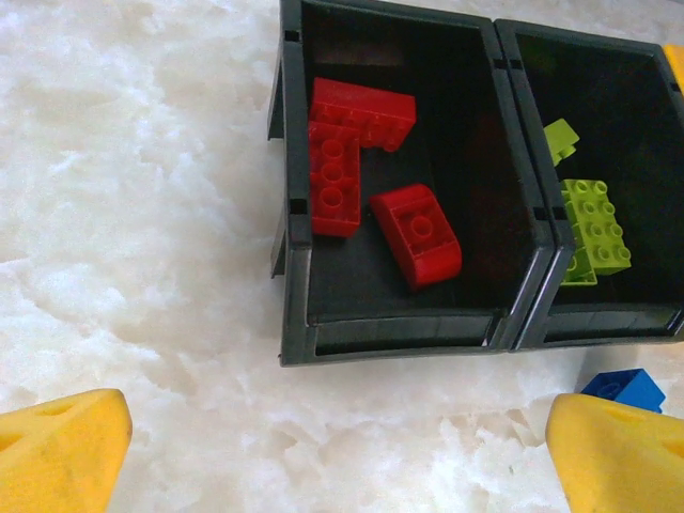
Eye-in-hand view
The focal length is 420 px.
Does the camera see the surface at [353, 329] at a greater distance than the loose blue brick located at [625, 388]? No.
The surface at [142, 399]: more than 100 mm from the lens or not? Yes.
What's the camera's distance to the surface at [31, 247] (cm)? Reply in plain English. The estimated depth of the surface at [31, 247] from the camera is 21.3 cm.
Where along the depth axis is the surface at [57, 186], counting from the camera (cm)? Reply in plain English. The estimated depth of the surface at [57, 186] from the camera is 22.7 cm.
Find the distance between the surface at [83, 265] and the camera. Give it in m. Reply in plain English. In this image, the depth of the surface at [83, 265] is roughly 0.216 m.
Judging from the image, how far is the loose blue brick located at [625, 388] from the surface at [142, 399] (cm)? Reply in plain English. The actual distance between the loose blue brick located at [625, 388] and the surface at [142, 399] is close to 25.2 cm.
